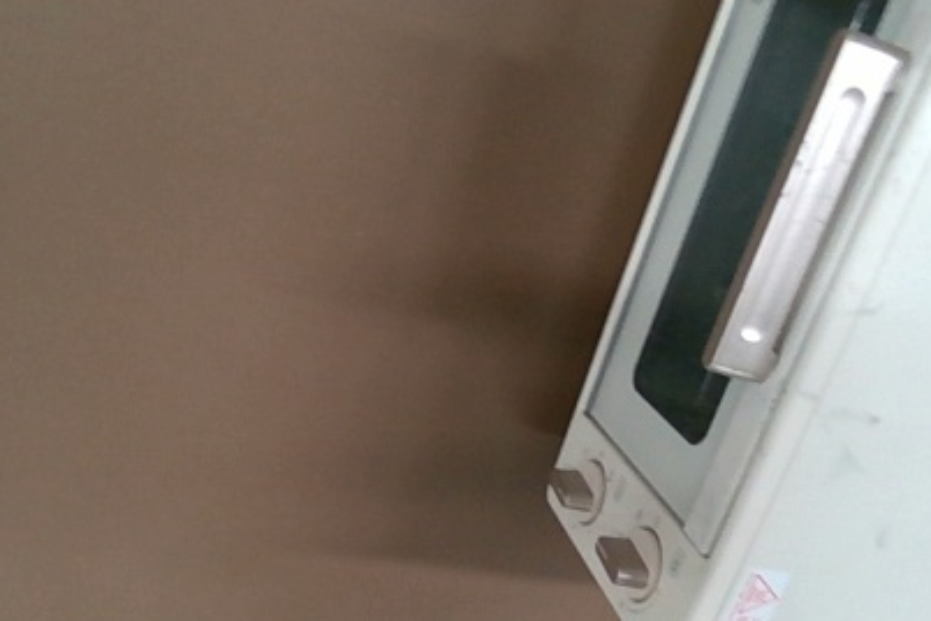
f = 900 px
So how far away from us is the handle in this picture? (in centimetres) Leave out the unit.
32.2
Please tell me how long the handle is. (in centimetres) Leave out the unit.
13.2
